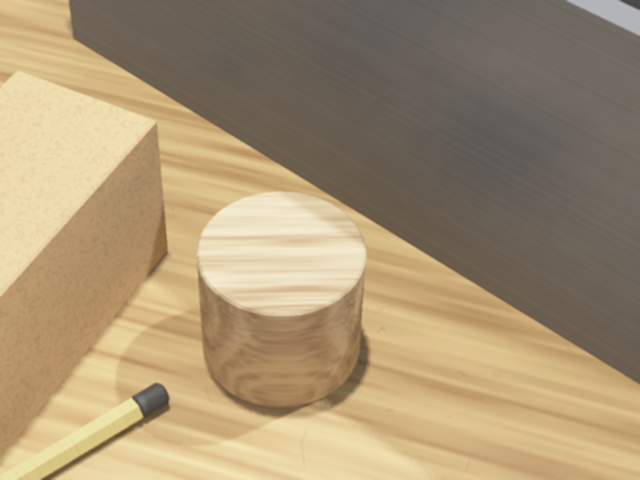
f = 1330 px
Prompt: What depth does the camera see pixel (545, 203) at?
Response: 391 mm

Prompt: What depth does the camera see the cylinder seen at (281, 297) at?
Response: 372 mm

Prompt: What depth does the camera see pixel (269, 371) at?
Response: 387 mm

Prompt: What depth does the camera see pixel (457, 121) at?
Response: 397 mm

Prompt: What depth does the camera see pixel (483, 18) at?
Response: 366 mm

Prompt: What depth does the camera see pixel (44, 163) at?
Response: 386 mm

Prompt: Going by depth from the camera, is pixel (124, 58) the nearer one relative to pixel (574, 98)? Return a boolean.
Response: False

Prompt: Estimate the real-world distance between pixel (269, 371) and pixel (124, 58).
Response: 167 mm

